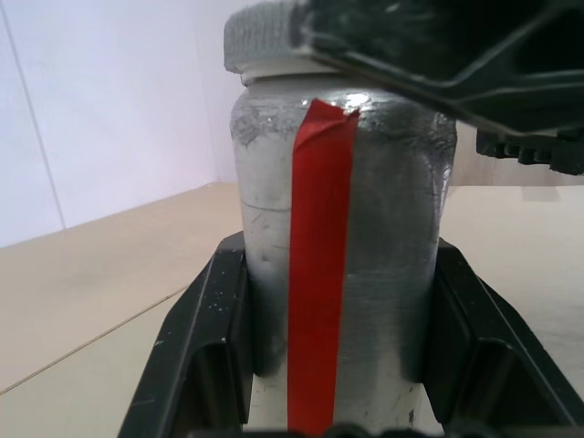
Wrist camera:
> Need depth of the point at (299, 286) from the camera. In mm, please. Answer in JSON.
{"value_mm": 62}
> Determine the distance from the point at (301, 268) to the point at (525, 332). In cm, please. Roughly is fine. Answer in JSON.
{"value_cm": 4}
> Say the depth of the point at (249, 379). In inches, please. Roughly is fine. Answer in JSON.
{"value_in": 3}
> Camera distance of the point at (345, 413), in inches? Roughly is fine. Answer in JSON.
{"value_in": 3}
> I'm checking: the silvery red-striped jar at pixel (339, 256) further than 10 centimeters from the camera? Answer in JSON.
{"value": false}
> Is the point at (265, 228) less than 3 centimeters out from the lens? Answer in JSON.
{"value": false}
